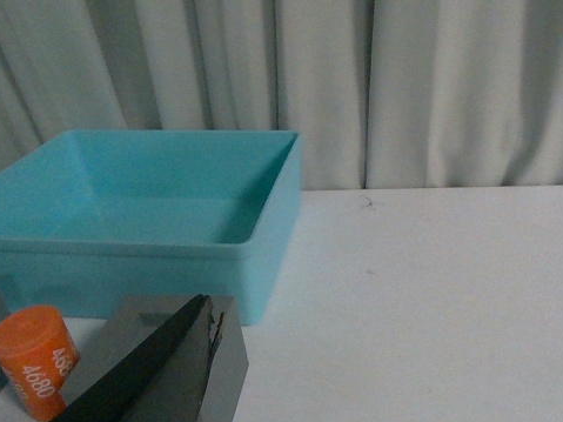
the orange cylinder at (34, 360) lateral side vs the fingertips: left
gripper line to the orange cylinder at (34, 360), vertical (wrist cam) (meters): down: 0.200
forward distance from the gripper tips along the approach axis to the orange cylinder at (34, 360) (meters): 0.151
